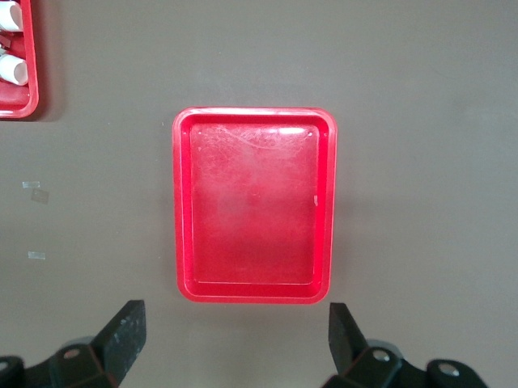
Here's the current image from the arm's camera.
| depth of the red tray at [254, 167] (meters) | 0.539 |
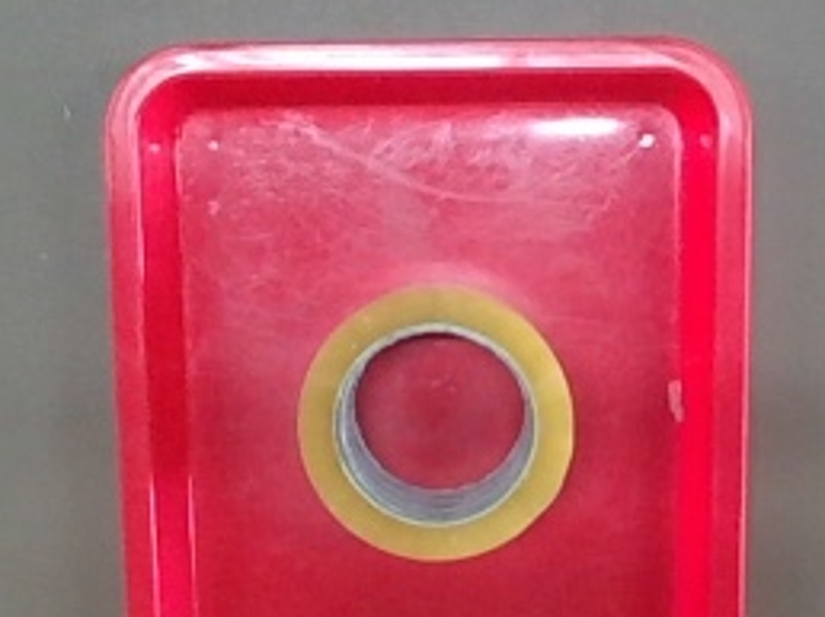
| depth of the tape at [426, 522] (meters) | 0.503 |
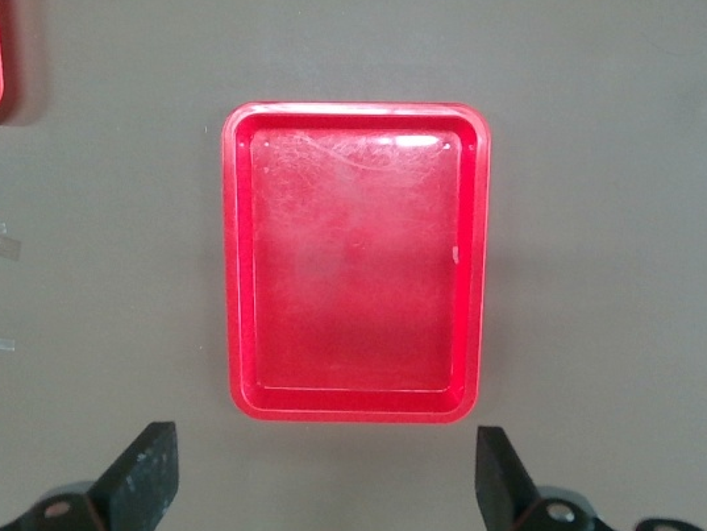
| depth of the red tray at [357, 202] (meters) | 0.538 |
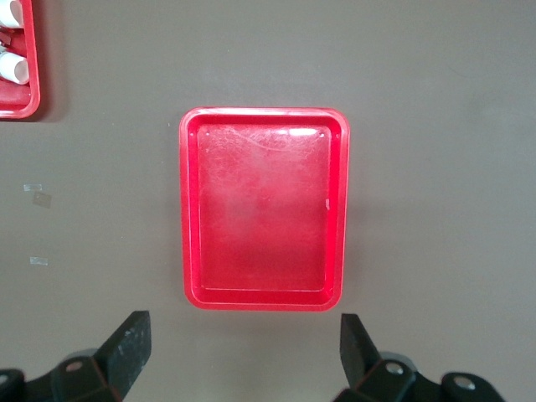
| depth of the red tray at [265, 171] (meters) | 0.538 |
